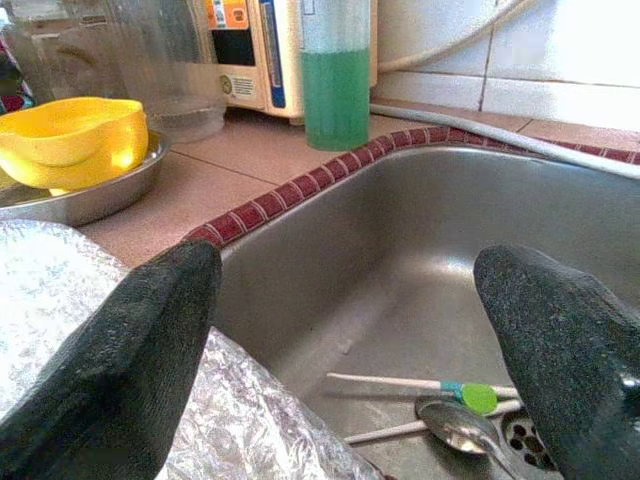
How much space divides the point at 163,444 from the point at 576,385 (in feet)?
0.23

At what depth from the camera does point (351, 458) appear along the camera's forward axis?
0.10 m

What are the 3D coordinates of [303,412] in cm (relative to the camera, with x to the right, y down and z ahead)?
(-0.5, 4.9, 11.2)

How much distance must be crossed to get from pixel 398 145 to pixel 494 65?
143 mm

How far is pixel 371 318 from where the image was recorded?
1.285 ft

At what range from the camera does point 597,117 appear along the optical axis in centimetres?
38.2

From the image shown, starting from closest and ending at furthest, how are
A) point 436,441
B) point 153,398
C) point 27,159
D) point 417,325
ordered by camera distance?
point 153,398 → point 27,159 → point 436,441 → point 417,325

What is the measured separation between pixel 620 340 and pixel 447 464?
27.0cm

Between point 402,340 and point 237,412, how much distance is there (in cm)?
28.3

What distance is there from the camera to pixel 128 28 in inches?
15.17

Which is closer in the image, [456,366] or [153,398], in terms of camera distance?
[153,398]

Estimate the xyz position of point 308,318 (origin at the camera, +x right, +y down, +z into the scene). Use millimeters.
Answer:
(-10, 72, 353)

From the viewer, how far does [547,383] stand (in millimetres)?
73

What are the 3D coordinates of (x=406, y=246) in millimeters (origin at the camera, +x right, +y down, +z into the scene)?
(92, 11, 427)

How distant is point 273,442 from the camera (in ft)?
0.35

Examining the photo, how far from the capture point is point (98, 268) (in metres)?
0.19

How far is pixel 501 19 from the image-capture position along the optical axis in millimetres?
397

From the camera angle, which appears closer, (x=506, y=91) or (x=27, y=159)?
(x=27, y=159)

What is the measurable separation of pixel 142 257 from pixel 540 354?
0.21 metres

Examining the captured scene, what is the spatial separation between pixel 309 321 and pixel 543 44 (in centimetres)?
34.6

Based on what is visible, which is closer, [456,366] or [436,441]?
[436,441]

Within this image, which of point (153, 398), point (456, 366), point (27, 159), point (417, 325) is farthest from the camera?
point (417, 325)

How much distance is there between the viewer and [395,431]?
11.96 inches
